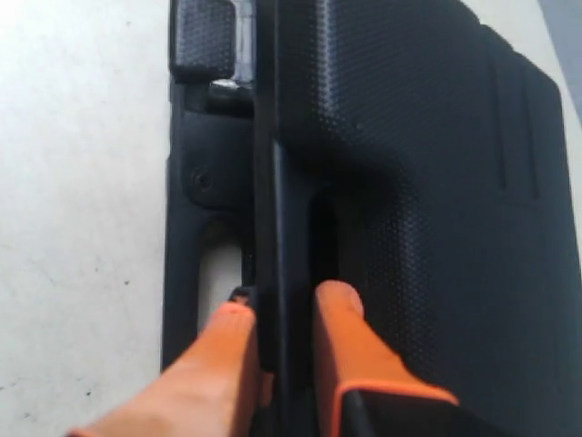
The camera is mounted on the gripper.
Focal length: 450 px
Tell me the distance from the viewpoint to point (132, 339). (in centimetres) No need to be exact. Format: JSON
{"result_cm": 21}
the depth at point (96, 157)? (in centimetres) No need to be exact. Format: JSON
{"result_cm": 21}
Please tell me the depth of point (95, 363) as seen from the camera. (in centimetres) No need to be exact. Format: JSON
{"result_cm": 20}
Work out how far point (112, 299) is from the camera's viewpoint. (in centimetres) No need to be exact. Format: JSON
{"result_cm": 20}
